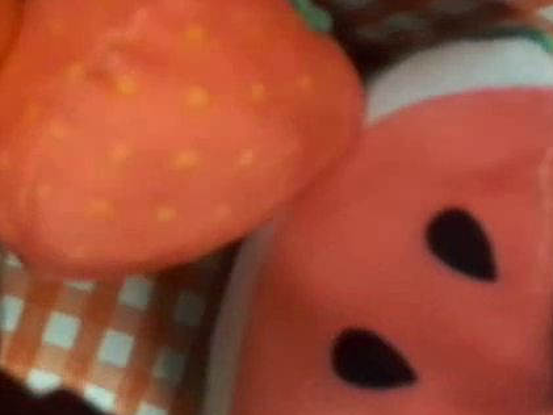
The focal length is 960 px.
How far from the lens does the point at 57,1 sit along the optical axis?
13.3 cm

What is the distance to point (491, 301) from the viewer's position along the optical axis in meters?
0.14

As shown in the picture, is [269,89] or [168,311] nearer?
[269,89]

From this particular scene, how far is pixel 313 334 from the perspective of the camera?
0.477 ft

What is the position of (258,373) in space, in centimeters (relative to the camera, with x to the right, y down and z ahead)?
(-0.3, 2.4, 14.7)

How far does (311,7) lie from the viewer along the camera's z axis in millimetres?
147

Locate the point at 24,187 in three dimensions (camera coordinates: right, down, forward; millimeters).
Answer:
(-35, -3, 132)

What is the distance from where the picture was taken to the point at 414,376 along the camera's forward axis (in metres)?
0.14

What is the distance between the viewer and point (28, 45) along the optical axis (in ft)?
0.44

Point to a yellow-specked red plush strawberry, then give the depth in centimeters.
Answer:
(163,95), 13.0 centimeters

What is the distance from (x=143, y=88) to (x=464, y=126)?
47mm

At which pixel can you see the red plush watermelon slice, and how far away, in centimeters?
(392, 269), 14.5 centimeters

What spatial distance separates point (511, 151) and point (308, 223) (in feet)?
0.10

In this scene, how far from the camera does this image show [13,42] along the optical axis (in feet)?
0.44

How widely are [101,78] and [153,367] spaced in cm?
6.9

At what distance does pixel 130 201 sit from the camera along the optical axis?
0.440ft

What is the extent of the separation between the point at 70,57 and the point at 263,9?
28 mm

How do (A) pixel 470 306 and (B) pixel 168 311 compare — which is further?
(B) pixel 168 311
